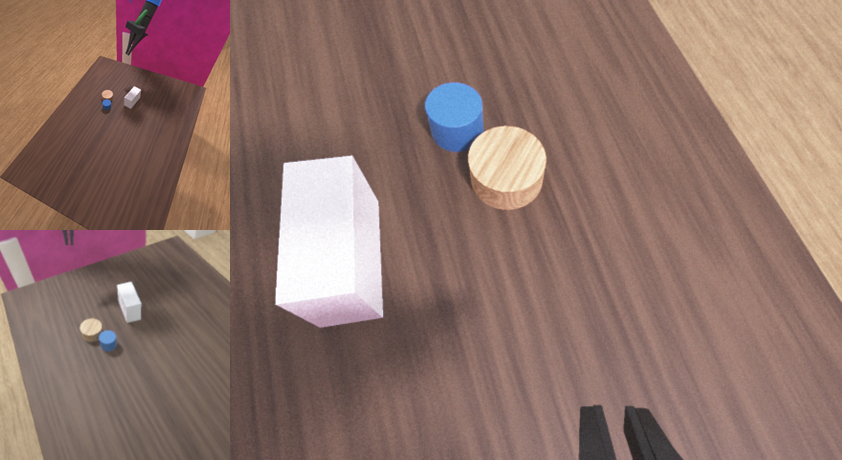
camera range to the cylinder @ <455, 116>	0.271 m
measured distance the surface at <480, 366> to the block @ <328, 244>	0.102 m
closer to camera (the surface at <586, 28> vs the block @ <328, 244>)	the block @ <328, 244>
depth at the surface at <628, 257>	0.271 m
true distance the cylinder @ <455, 116> to the surface at <830, 172>	1.193 m
the surface at <830, 172> depth value	1.130 m
measured depth of the surface at <480, 366>	0.238 m
depth to the surface at <337, 217>	0.212 m
